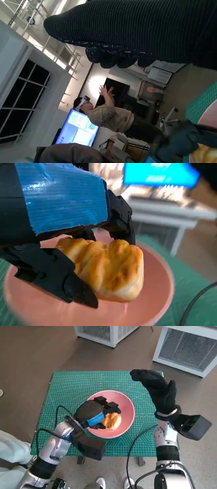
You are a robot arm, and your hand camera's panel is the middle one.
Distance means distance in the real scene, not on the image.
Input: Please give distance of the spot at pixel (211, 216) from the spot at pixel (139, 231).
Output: About 23.5 inches
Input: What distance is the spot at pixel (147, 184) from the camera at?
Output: About 44.9 inches
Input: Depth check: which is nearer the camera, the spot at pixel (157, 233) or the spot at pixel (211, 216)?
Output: The spot at pixel (211, 216)
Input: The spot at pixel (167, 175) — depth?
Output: About 42.3 inches
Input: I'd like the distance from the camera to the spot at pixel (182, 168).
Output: About 40.5 inches
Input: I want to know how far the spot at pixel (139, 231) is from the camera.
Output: About 54.0 inches
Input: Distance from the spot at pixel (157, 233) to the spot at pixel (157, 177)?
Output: About 21.0 inches
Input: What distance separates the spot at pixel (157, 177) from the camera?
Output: About 43.2 inches
